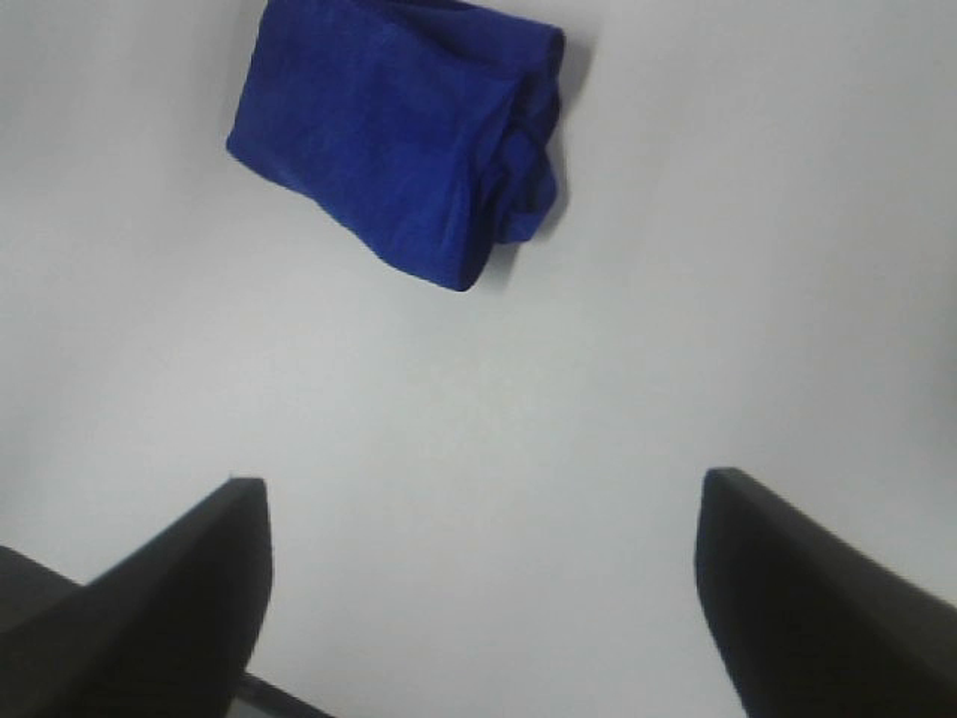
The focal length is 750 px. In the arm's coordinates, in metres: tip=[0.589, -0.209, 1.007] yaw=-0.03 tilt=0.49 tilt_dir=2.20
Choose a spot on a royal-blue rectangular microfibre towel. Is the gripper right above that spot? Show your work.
Royal-blue rectangular microfibre towel: at (407, 112)
Spot straight below the gripper: (631, 406)
Gap right in the picture ≈ -0.100 m
Gap up in the picture ≈ 0.139 m
Picture right, in the arm's axes = (cos(yaw), sin(yaw)) = (cos(-0.03), sin(-0.03)) = (1.000, -0.030)
Picture up, in the arm's axes = (-sin(yaw), cos(yaw)) = (0.030, 1.000)
Move = gap right · picture right + gap up · picture up = -0.100 · (1.000, -0.030) + 0.139 · (0.030, 1.000) = (-0.096, 0.142) m
New position = tip + move = (0.589, -0.209) + (-0.096, 0.142) = (0.493, -0.067) m
Length of the move = √((-0.096)² + 0.142²) = 0.171 m
Lined up (within 0.02 m)? 0.171 ≥ 0.02, so no
